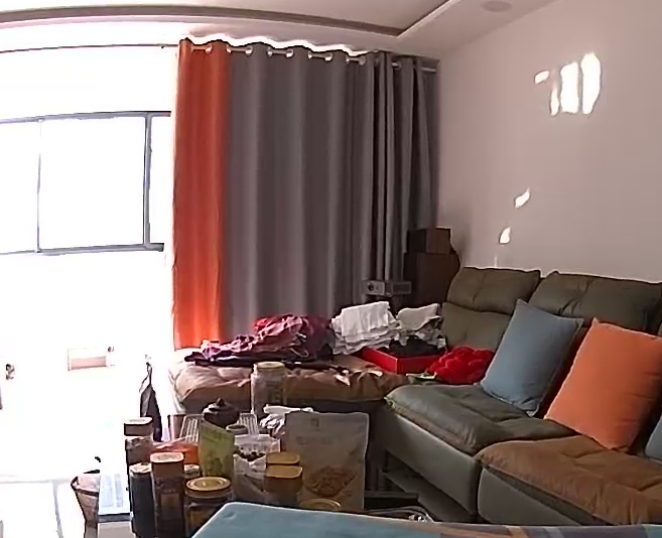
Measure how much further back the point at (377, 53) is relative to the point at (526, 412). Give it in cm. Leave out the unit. 192
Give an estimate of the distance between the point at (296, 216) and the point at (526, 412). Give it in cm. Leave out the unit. 216
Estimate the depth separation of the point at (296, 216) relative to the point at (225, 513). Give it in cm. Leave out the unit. 344
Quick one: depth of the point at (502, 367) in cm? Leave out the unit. 237
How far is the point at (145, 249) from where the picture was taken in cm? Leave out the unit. 411
